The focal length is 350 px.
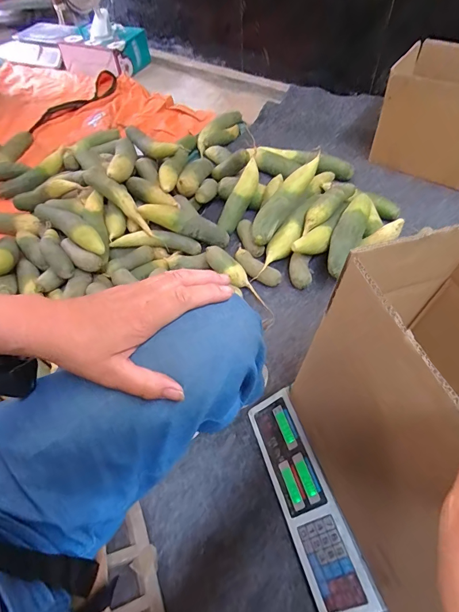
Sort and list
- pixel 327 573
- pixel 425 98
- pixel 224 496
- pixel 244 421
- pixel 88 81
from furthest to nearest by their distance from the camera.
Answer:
pixel 88 81, pixel 425 98, pixel 244 421, pixel 224 496, pixel 327 573

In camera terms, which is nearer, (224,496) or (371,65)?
(224,496)

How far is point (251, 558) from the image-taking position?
0.58 metres

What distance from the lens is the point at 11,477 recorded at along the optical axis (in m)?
0.29

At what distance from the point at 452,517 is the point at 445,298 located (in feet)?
1.20

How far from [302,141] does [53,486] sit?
138.1cm

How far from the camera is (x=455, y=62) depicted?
108.0 centimetres

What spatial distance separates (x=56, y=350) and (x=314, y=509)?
1.609ft

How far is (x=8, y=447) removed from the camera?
289 mm

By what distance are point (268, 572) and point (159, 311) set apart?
53.2 cm

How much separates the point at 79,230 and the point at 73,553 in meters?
0.67

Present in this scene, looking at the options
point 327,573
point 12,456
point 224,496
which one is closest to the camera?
point 12,456

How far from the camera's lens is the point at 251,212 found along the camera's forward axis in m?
1.04

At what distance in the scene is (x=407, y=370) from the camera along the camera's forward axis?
0.967 feet

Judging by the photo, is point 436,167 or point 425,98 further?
point 436,167

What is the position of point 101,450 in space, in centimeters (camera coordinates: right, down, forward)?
(-10.7, 12.1, 29.5)

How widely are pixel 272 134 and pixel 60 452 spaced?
135.1cm

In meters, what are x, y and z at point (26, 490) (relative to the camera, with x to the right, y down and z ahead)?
(-0.169, 0.154, 0.294)

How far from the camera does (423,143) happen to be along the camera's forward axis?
1135 millimetres

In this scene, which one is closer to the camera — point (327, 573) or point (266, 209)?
point (327, 573)

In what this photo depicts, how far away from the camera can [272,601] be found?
54.5 centimetres

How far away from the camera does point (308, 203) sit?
0.99 meters

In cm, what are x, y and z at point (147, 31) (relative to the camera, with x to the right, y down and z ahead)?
(-44.8, -149.7, 192.7)
